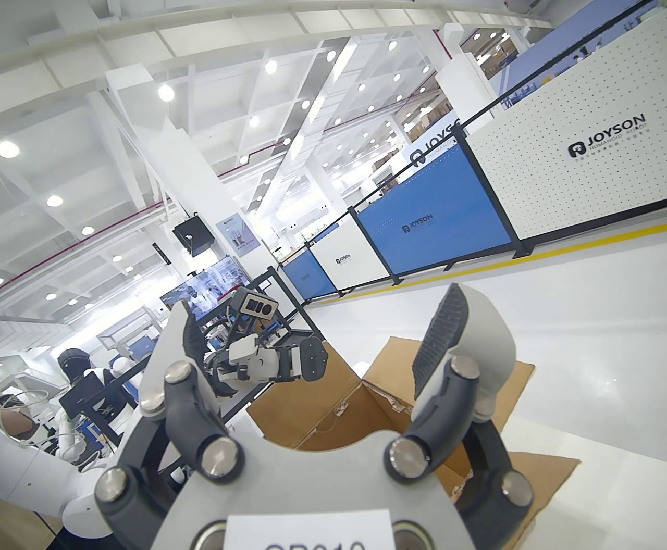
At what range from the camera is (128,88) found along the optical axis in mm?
2627

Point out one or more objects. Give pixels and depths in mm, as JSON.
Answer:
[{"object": "box", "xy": [375, 405], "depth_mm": 548}]

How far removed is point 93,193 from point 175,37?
3.002 meters

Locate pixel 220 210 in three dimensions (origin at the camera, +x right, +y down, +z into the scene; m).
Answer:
(-1.443, -0.825, 3.473)

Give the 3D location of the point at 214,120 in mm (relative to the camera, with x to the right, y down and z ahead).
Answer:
(-2052, -2783, 4582)

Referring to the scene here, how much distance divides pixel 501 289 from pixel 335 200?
5.467 metres

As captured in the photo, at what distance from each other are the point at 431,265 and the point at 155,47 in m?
4.145

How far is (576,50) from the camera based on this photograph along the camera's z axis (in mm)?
1223

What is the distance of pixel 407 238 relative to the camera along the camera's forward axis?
8.963 ft

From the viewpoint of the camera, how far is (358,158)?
7112mm

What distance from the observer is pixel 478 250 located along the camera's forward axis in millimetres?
2286

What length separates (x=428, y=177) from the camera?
2221 millimetres

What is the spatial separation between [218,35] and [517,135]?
12.406 ft

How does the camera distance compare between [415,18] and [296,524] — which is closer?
[296,524]

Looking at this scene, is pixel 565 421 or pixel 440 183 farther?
pixel 440 183

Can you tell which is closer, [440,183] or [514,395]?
[514,395]

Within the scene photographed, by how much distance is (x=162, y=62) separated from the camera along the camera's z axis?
2860 mm

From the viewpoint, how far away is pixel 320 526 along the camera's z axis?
47 mm
